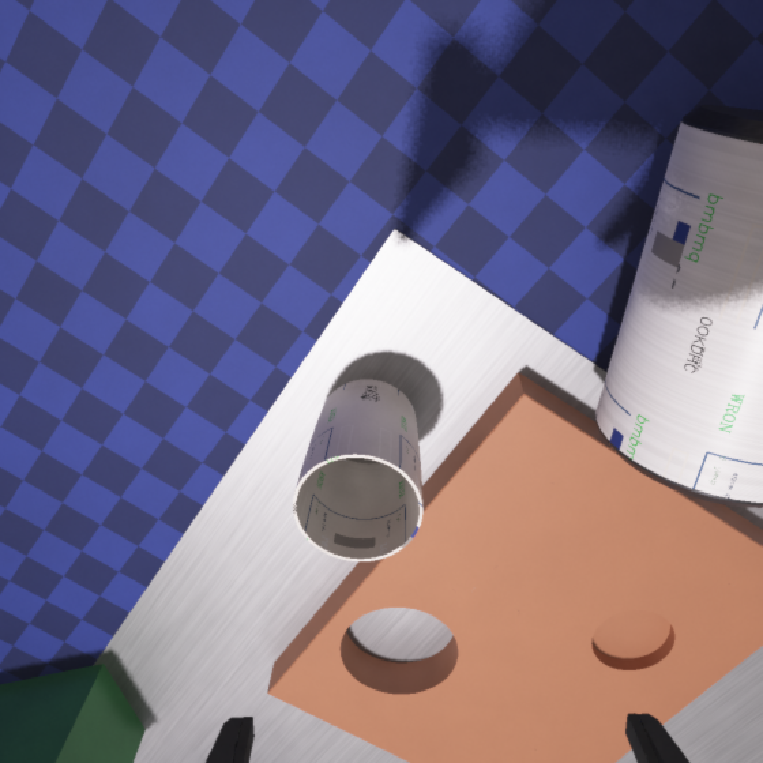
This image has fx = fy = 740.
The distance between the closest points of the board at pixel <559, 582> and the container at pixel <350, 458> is 0.6 in.
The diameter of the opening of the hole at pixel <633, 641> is 1.4 in.
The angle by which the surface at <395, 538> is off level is 89°.
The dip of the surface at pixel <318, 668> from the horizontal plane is 0°.
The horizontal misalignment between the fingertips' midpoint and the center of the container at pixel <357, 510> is 1.9 in.
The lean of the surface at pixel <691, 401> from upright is 51°.
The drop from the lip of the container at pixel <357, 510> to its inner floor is 2.3 in.
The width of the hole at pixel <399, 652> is 2.1 in.
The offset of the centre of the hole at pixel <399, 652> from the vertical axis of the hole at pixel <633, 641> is 4.1 in.
